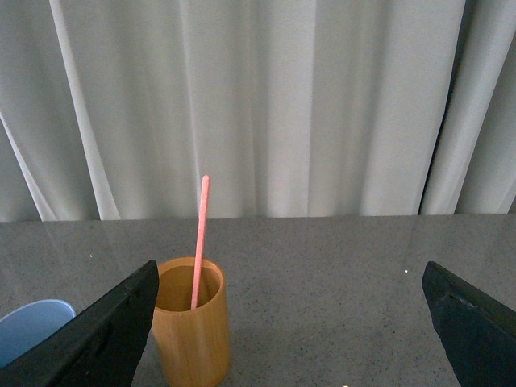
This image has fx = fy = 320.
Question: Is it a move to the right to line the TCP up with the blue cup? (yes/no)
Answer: No.

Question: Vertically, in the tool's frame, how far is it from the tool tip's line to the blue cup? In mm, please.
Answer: Down by 205 mm.

